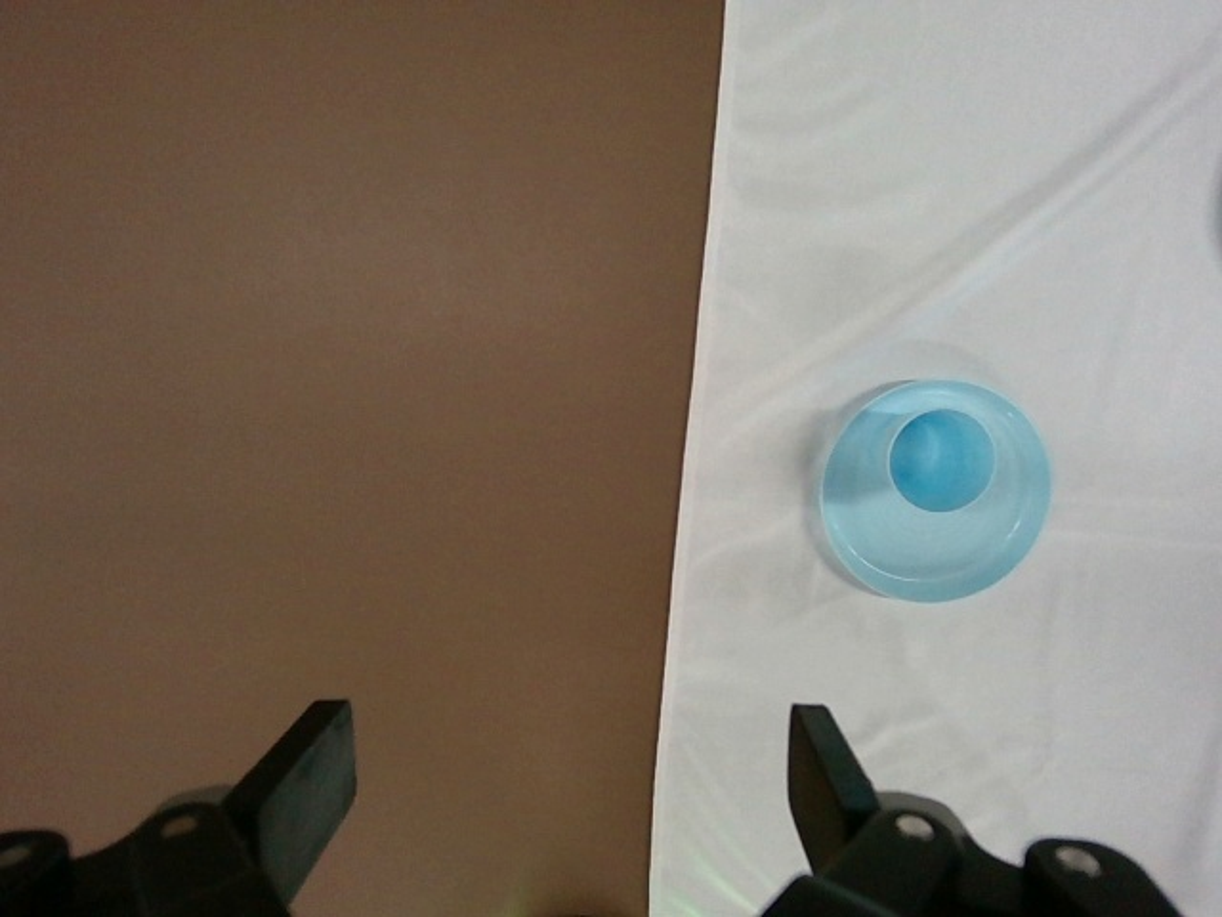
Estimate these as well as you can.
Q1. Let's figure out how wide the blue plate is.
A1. 186mm.

